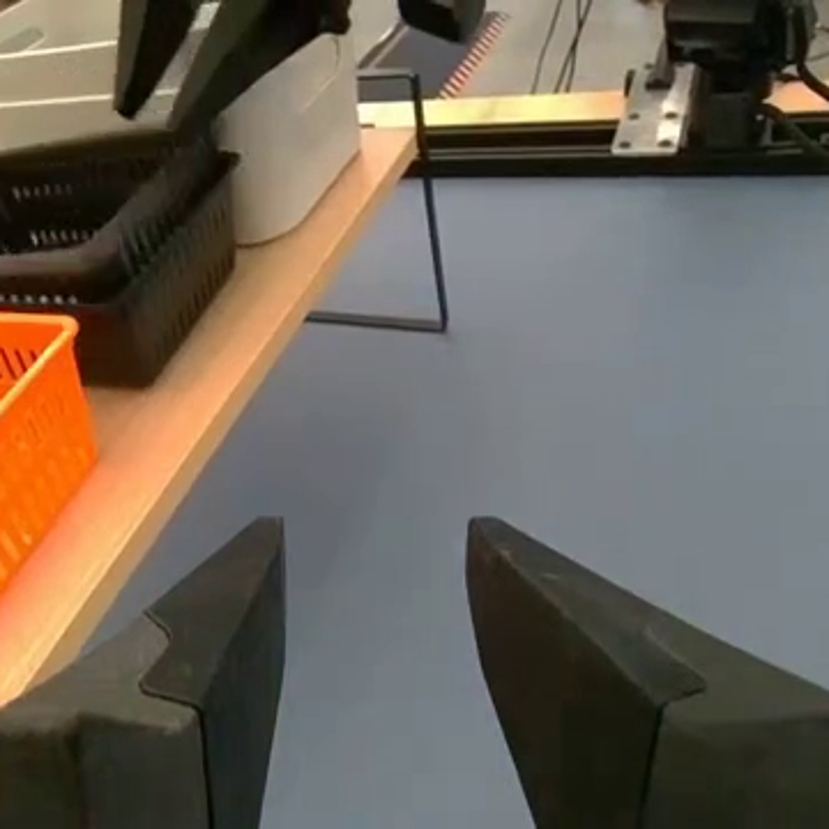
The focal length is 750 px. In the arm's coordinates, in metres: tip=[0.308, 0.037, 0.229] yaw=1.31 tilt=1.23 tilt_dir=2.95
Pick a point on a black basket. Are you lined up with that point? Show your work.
Black basket: at (26, 231)
Spot straight below the gripper: below the picture
Gap right in the picture ~ -0.173 m
Gap up in the picture ~ 0.291 m
Picture right, in the arm's axes = (cos(yaw), sin(yaw)) = (cos(1.31), sin(1.31)) = (0.258, 0.966)
Picture up, in the arm's axes = (-sin(yaw), cos(yaw)) = (-0.966, 0.258)
Move = gap right * picture right + gap up * picture up = -0.173 * (0.258, 0.966) + 0.291 * (-0.966, 0.258) = (-0.326, -0.092) m
Goal = tip + move = (0.308, 0.037) + (-0.326, -0.092) = (-0.018, -0.055) m
Length of the move = sqrt((-0.326)**2 + (-0.092)**2) = 0.339 m
Lined up (within 0.02 m)? 0.339 >= 0.02, so no
